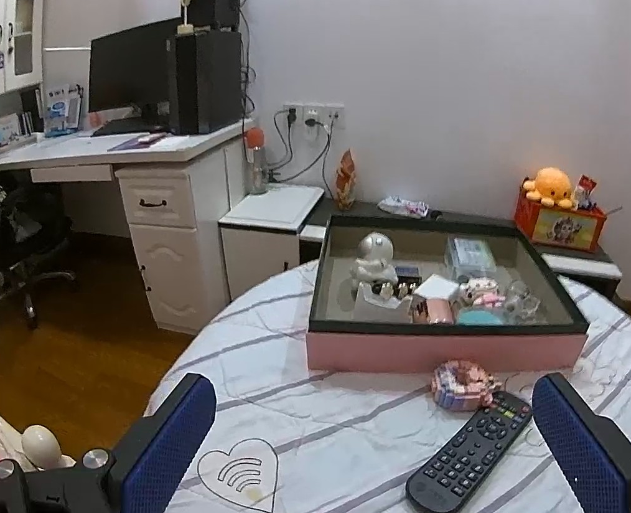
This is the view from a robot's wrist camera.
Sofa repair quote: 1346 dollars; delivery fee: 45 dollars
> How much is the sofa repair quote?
The sofa repair quote is 1346 dollars.
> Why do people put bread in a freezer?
Freezing bread keeps it from going mouldy or stale for much longer.
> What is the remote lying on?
A white tablecloth with grey stripes
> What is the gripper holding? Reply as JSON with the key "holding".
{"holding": null}
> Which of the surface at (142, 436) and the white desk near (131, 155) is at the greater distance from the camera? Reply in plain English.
Of the surface at (142, 436) and the white desk near (131, 155), the one with the larger depth is the white desk near (131, 155).
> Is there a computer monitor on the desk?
Yes, a black monitor stands on the desk.
